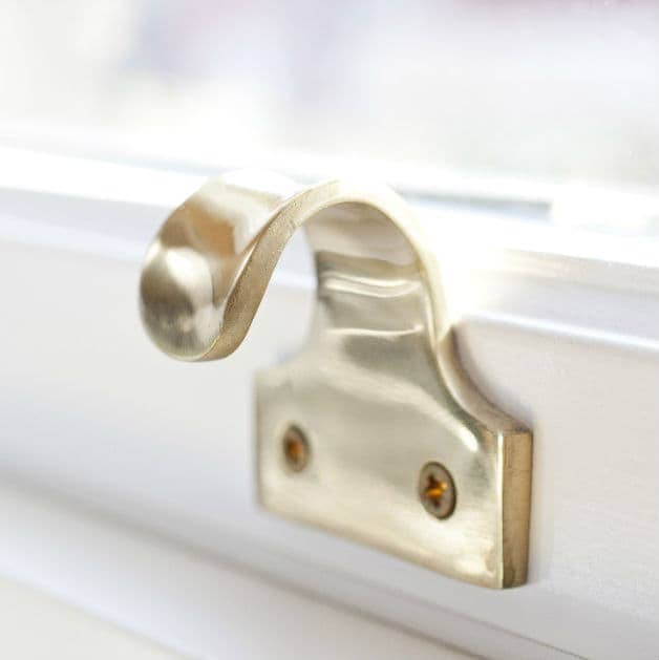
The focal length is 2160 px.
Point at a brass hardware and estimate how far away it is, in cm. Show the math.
Position in the image: (352, 373)
Edge pixels: (204, 187), (518, 583)
Size in pixels = sqrt((518 - 204)^2 + (583 - 187)^2) = 505 px
Real size ≈ 5.7 cm
Depth = focal length * real size / size in pixels = 2160 * 5.7 / 505 = 24.4 cm
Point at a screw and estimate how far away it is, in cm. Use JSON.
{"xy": [437, 490], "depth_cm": 24.4}
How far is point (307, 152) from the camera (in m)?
0.28
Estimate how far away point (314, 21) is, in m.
0.27
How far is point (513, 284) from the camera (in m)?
0.24
